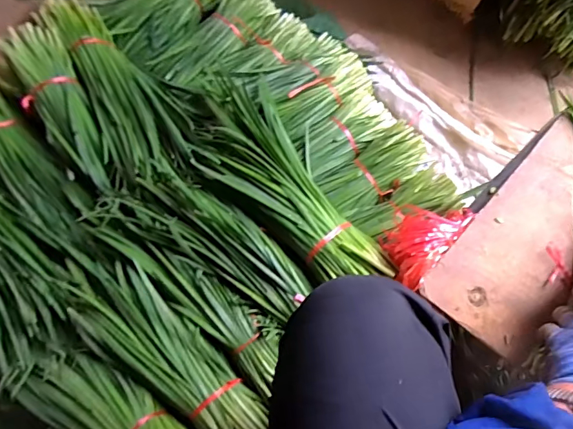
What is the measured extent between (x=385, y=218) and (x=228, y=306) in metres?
0.27

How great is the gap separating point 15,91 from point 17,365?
43.6cm

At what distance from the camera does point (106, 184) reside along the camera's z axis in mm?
738

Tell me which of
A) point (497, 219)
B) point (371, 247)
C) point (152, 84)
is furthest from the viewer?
point (152, 84)

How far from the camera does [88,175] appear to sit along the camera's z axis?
2.424 feet

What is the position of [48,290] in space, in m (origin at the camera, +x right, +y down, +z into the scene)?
(-0.340, 0.117, 0.692)

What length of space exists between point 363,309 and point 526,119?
0.73 meters

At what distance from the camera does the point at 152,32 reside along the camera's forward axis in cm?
91.3

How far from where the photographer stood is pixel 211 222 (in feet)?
2.14

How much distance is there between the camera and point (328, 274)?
1.965 ft

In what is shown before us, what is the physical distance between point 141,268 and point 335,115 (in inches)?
15.68

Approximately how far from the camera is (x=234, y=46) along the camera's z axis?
2.951 feet

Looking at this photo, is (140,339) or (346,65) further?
(346,65)

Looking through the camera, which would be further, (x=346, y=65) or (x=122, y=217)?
(x=346, y=65)

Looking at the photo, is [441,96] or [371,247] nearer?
[371,247]

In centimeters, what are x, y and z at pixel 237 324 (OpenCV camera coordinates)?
(-6.8, 16.0, 62.8)

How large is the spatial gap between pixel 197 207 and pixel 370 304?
15.68 inches

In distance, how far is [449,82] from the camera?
0.93 metres

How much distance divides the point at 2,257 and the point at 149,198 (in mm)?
230

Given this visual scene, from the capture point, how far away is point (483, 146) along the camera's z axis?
82.4 centimetres

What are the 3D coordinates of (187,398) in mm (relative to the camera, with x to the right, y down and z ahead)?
(-128, 245, 576)

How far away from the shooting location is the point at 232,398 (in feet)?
1.91

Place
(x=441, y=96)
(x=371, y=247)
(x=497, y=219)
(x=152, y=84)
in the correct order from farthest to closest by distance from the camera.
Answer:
(x=441, y=96) > (x=152, y=84) > (x=371, y=247) > (x=497, y=219)
